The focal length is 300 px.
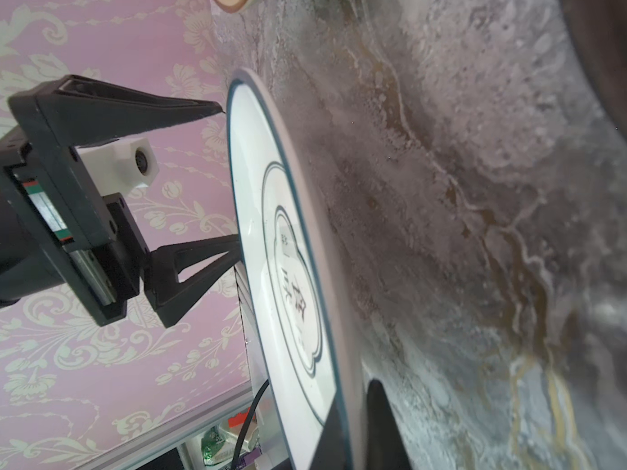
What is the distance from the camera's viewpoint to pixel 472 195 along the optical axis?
0.092 metres

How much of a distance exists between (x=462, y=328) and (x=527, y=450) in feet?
0.136

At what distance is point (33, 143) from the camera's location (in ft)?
0.490

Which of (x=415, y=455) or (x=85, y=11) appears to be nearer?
(x=415, y=455)

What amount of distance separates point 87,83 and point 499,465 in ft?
0.853

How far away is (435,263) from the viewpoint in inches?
4.48

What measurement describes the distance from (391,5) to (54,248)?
187 mm

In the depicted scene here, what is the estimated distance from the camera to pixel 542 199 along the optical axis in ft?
0.239

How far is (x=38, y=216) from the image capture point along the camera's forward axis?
16.3 centimetres

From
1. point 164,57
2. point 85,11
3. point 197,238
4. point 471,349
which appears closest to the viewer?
point 471,349

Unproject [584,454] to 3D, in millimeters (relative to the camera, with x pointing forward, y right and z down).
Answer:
(78, 78, 60)

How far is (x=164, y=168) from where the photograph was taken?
41.6cm

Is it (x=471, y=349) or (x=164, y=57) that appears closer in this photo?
(x=471, y=349)

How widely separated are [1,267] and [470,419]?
227 millimetres

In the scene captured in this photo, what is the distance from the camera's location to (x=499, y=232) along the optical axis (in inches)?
3.40

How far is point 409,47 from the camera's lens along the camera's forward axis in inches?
3.96

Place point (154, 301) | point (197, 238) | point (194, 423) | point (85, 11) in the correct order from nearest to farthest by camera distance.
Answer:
point (154, 301), point (85, 11), point (197, 238), point (194, 423)

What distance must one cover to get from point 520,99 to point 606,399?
7.7 cm

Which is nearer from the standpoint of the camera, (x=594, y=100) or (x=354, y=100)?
(x=594, y=100)

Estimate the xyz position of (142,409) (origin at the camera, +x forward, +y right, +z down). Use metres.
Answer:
(0.565, -0.279, 0.273)

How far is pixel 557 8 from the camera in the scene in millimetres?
60

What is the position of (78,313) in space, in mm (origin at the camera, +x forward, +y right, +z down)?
(450, -300, 95)

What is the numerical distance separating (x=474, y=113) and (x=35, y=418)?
0.648 m
